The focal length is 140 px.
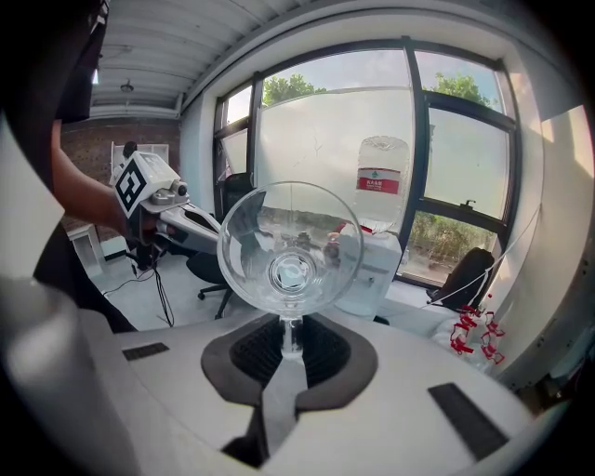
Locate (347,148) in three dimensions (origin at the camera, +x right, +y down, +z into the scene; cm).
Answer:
(44.4, -79.1, 109.6)

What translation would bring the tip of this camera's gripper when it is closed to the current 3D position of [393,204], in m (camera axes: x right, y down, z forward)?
(0.434, -0.198, 0.438)

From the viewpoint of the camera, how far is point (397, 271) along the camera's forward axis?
1064 mm

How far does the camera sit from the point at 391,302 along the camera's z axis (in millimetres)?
853

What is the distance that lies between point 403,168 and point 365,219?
0.29 meters

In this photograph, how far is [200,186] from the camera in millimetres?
2005

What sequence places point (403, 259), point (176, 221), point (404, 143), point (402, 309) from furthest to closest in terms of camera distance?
point (403, 259)
point (402, 309)
point (404, 143)
point (176, 221)

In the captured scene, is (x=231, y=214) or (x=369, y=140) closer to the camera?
(x=231, y=214)

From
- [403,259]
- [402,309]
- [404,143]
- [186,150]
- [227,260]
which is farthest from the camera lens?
[186,150]

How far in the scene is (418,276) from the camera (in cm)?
100.3

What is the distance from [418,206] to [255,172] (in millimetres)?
1790

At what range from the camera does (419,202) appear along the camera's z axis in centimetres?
83.6

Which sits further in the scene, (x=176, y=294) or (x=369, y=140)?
(x=176, y=294)

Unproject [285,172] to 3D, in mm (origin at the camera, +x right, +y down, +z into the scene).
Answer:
(-131, -722, 1492)

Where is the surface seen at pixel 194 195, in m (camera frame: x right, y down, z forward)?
(-1.860, -0.742, 2.156)

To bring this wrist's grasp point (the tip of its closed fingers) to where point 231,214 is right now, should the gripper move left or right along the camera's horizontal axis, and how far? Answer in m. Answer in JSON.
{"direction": "left", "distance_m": 0.039}

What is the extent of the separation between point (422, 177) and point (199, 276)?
6.019 feet

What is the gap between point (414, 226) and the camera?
97.3 cm

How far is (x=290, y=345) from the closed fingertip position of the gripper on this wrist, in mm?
33

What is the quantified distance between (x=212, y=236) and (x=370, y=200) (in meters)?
0.63

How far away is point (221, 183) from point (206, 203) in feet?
1.42

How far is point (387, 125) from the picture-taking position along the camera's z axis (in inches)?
33.70

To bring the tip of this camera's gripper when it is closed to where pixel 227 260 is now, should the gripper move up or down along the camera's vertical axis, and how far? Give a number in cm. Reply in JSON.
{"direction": "up", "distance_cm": 3.8}

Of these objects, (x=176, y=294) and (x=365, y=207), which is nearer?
(x=365, y=207)

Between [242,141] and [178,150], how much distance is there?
6.249 ft

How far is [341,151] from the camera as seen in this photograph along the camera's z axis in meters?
1.13

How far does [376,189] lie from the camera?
1.802 ft
